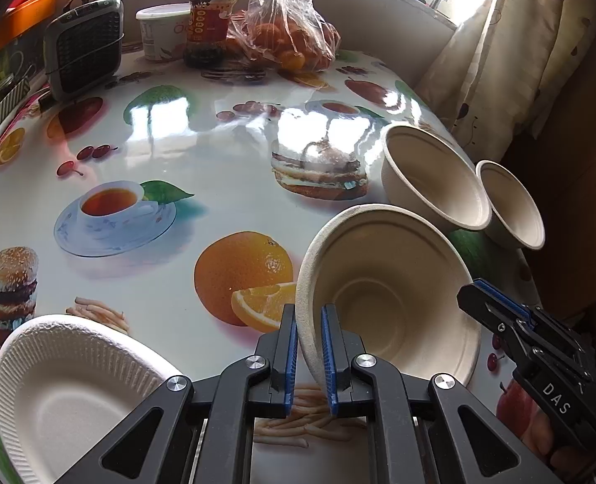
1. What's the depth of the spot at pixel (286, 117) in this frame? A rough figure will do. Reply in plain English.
Around 0.26 m.
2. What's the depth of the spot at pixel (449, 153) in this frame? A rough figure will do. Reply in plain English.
Around 0.23 m.
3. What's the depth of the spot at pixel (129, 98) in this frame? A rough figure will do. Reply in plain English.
Around 0.22 m.
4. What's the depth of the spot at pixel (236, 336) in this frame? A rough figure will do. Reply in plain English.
Around 0.14 m.
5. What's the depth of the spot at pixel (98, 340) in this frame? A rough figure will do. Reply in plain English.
Around 0.09 m.
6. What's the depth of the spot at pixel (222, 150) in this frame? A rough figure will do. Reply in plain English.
Around 0.21 m.
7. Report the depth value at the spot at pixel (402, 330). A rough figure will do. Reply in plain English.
Roughly 0.16 m from the viewpoint.
